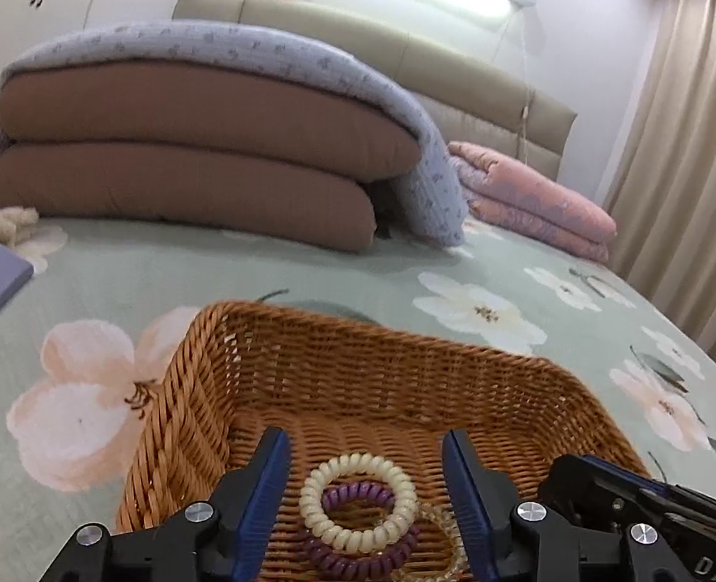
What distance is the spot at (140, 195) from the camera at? 44.0 centimetres.
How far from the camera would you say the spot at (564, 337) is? 51.4 centimetres.
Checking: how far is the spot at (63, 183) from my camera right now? 39.6 centimetres.
